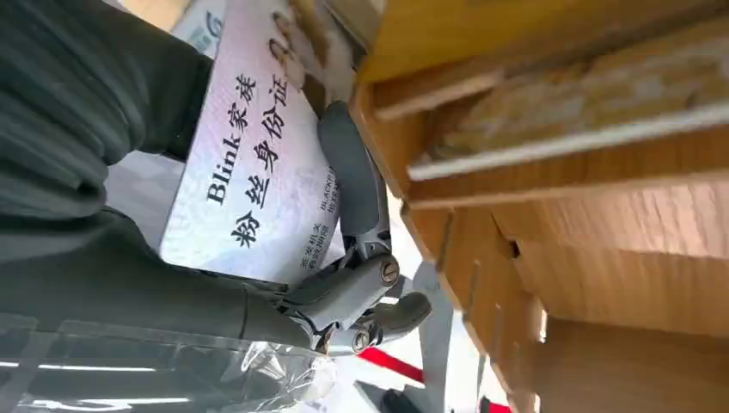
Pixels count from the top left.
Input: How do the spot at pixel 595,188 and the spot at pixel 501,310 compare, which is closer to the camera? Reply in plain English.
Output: It looks like the spot at pixel 595,188 is nearer.
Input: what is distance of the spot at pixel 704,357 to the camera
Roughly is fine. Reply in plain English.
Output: 139 mm.
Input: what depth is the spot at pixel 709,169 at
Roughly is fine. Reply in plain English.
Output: Around 65 mm.
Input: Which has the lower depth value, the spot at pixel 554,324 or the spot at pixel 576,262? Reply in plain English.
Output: Should be the spot at pixel 576,262.
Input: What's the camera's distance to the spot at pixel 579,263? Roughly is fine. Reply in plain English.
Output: About 149 mm from the camera.
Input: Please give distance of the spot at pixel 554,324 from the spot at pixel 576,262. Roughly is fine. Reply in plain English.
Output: Straight line: 43 mm.
